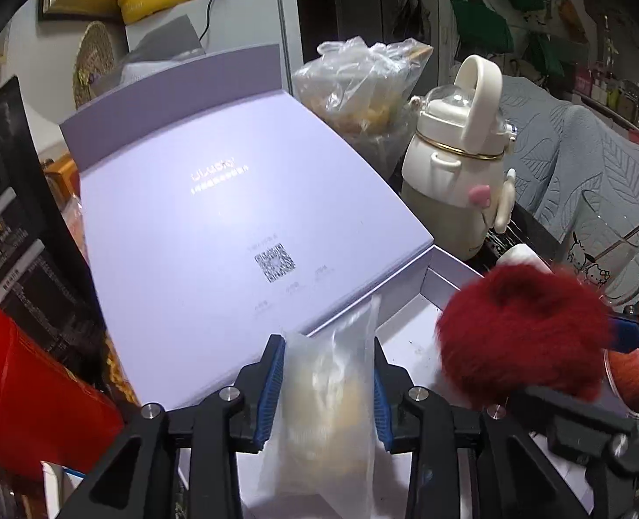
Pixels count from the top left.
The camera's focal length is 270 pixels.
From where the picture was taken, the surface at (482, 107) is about 0.14m away.
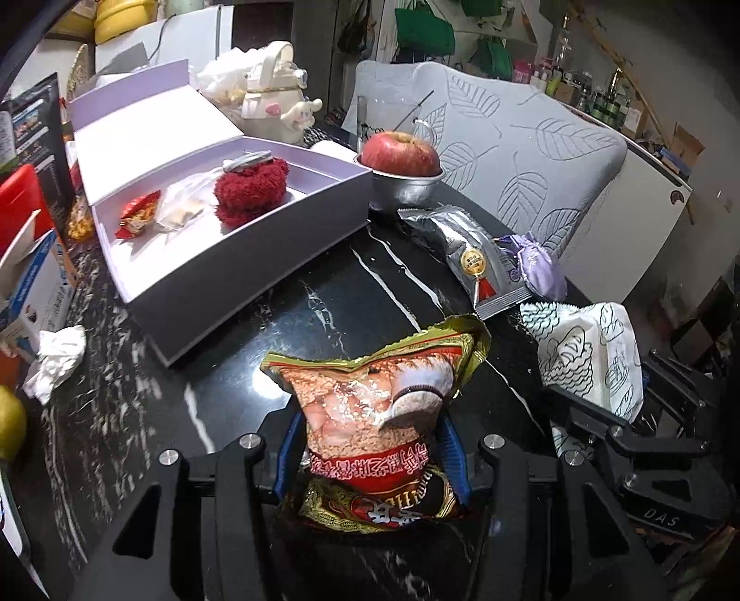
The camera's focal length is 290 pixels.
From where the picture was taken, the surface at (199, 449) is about 0.12m away.
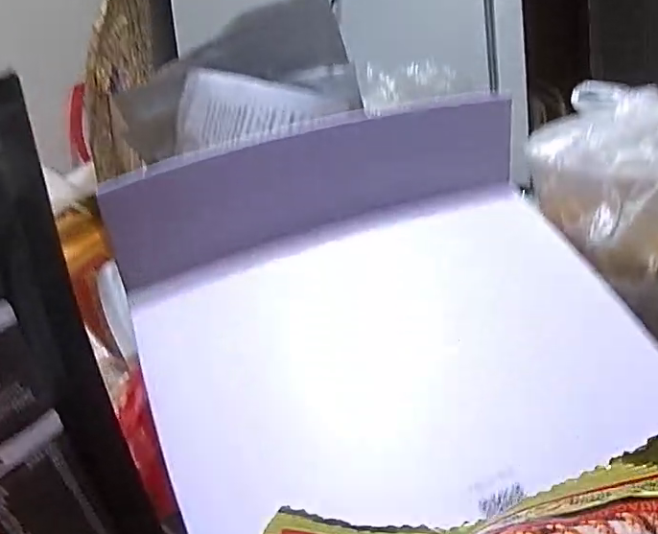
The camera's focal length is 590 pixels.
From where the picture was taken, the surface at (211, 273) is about 0.29m away.
